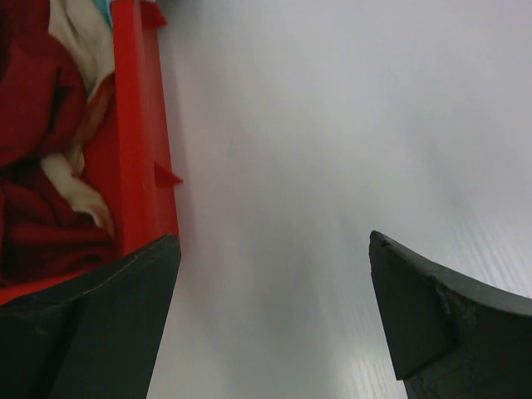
[request] Does the TCP fall short of the red bin located at (137,124) after 130 millimeters along its heading? Return a boolean.
[reply] false
